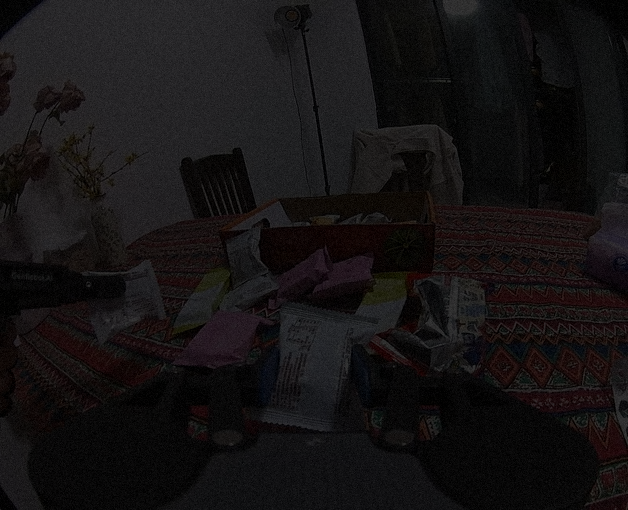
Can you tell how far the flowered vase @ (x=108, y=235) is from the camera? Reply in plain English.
Approximately 23.4 inches.

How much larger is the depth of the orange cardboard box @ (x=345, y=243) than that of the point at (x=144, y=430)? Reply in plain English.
13.2 inches behind.

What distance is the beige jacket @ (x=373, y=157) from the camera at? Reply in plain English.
49.3 inches from the camera.

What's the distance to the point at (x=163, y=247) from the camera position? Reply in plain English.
It's roughly 27.7 inches from the lens.

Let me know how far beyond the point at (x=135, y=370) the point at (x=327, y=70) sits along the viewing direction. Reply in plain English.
It's 51.3 inches farther away.

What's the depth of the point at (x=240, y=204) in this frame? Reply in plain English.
Close to 51.3 inches.

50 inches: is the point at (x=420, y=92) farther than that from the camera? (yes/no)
Yes

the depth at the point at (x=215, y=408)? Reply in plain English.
Roughly 2.7 inches.

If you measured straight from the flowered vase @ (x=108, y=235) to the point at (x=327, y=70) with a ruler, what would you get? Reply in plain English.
I get 68.6 inches.

